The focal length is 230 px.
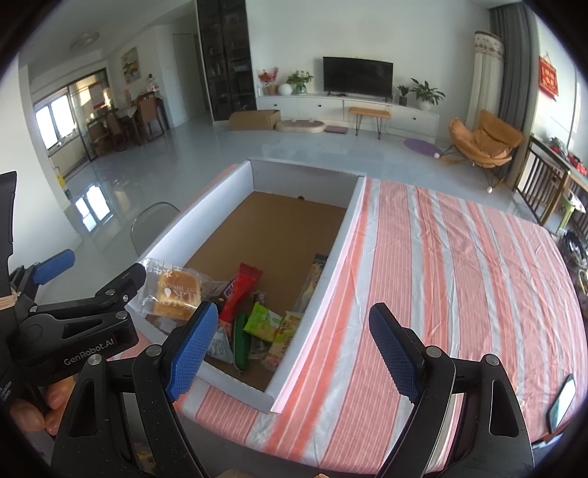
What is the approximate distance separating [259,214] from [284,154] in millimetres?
1706

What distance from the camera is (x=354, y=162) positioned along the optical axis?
185.6cm

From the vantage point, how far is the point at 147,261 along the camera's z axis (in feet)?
1.028

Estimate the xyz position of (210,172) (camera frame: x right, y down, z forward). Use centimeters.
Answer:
(-75.4, -66.0, 193.2)

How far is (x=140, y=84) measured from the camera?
2.712 metres

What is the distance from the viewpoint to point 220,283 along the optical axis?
0.371 metres

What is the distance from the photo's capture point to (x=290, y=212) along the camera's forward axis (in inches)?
20.25

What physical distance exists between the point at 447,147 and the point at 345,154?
131.9 centimetres

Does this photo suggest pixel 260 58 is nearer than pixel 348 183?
No

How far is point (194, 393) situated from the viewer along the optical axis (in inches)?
9.87

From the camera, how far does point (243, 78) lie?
2.412 metres

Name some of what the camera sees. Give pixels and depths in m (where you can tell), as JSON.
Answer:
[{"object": "phone", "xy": [560, 398]}, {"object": "orange-and-white striped tablecloth", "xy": [459, 276], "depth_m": 0.365}, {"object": "bread", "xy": [176, 294], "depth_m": 0.281}]

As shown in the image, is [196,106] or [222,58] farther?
[196,106]

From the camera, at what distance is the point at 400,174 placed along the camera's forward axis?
5.531 feet

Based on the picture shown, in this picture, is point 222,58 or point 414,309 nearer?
point 414,309

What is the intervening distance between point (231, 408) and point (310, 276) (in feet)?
0.811

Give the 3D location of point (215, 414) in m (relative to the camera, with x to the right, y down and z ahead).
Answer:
(-0.103, 0.233, 0.231)

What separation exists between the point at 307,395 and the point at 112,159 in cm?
443.5
